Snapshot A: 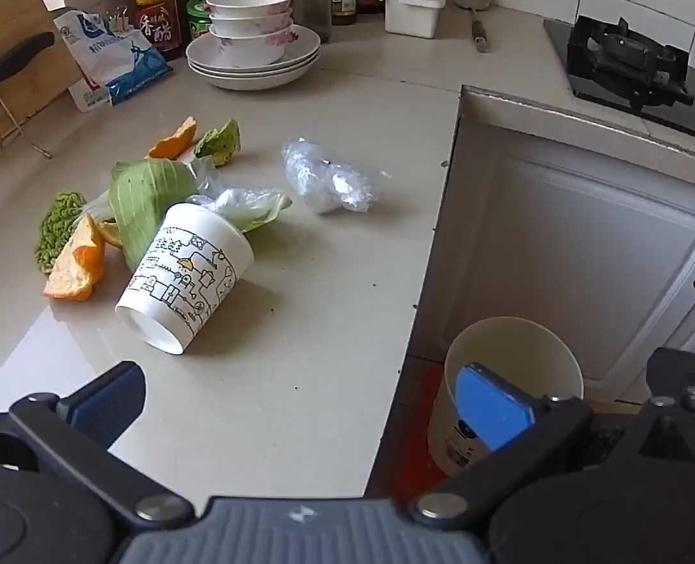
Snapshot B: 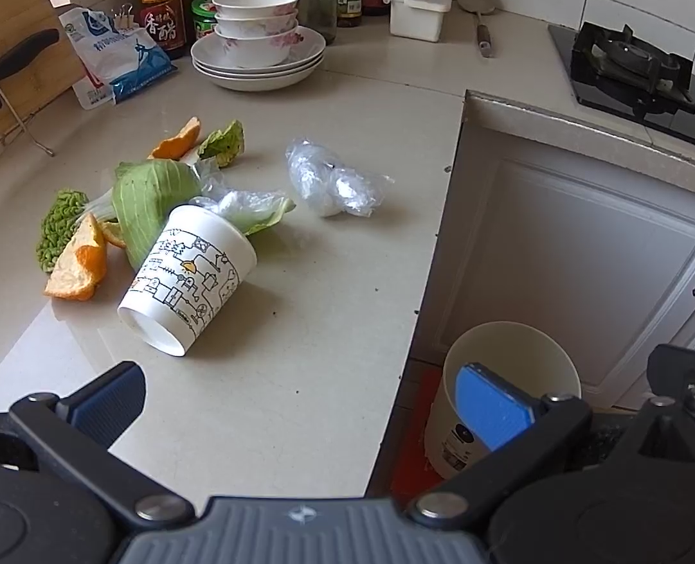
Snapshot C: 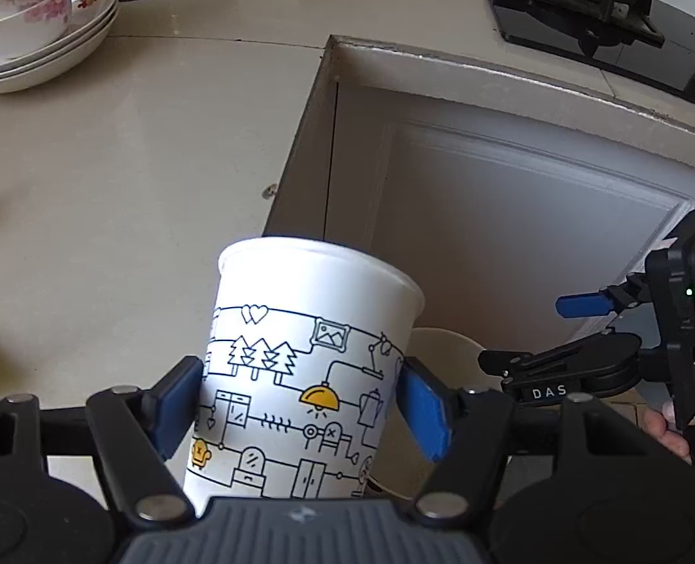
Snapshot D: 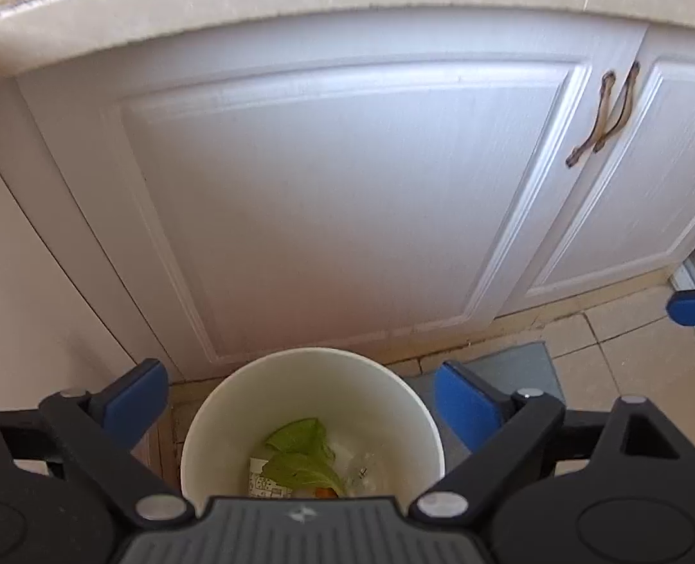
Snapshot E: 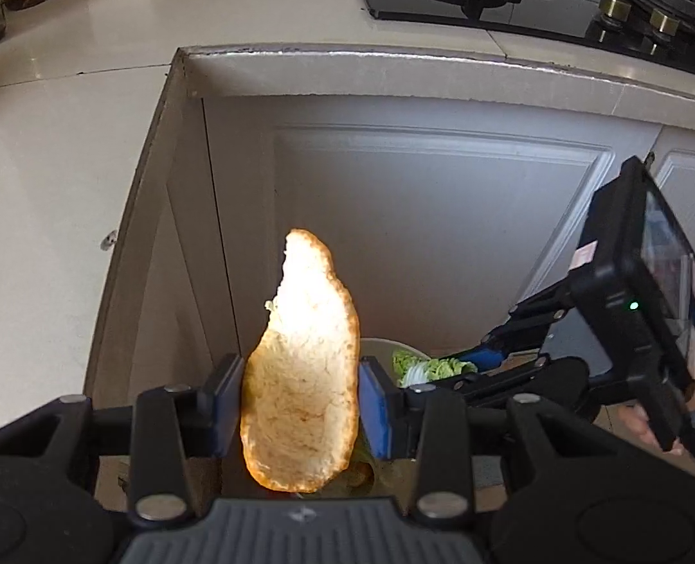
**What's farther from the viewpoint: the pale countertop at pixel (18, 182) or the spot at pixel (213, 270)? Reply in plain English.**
It would be the spot at pixel (213, 270).

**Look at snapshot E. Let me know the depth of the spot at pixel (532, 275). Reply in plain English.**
That's 769 mm.

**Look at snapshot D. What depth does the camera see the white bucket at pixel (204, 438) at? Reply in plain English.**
Around 450 mm.

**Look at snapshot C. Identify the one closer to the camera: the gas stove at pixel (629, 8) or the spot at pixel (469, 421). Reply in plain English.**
The spot at pixel (469, 421) is closer to the camera.

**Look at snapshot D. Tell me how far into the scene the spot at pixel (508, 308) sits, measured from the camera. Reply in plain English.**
Close to 902 mm.

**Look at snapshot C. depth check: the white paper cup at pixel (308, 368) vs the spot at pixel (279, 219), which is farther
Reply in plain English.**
The spot at pixel (279, 219) lies farther out.

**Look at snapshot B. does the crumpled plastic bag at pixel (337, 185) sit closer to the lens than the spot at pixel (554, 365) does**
Yes.

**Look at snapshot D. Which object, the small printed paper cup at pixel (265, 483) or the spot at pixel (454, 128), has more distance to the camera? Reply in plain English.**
The small printed paper cup at pixel (265, 483) is more distant.

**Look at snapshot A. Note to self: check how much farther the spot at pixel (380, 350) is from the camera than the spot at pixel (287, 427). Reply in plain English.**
I'd say 43 mm.

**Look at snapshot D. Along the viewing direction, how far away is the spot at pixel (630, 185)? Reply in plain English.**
Looks like 637 mm.

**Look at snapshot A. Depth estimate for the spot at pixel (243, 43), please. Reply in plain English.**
I'd say 527 mm.

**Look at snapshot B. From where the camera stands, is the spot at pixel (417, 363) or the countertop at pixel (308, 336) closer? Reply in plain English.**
The countertop at pixel (308, 336), it seems.

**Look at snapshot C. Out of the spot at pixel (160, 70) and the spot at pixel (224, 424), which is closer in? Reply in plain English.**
The nearer one is the spot at pixel (224, 424).

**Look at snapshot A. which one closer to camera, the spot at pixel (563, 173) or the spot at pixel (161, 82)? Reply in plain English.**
That would be the spot at pixel (161, 82).

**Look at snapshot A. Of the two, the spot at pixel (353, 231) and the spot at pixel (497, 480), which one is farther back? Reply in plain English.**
Looks like the spot at pixel (353, 231).

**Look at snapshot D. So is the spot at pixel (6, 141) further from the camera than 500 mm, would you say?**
No.

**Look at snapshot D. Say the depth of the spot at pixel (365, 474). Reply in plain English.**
Close to 624 mm.

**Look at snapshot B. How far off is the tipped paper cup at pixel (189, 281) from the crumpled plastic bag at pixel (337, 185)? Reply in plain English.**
Straight line: 159 mm.

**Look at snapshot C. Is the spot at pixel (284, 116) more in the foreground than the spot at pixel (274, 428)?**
No.

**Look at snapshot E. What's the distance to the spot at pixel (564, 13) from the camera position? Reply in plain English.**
The depth is 486 mm.

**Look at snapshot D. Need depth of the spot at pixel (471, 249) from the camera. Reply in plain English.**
652 mm or so.

